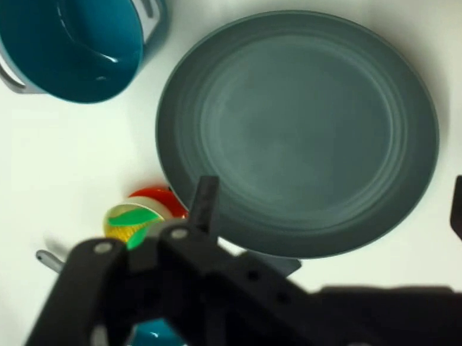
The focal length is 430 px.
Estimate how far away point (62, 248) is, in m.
0.561
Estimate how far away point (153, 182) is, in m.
0.485
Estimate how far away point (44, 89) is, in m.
0.348
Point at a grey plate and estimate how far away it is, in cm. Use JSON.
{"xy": [296, 116], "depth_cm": 40.7}
